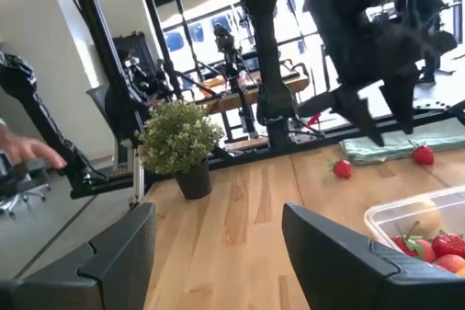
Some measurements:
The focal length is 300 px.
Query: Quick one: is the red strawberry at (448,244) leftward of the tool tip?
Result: no
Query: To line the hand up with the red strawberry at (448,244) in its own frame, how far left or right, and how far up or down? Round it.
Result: 26 cm to the right, then 14 cm down
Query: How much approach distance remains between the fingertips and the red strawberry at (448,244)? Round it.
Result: around 17 cm
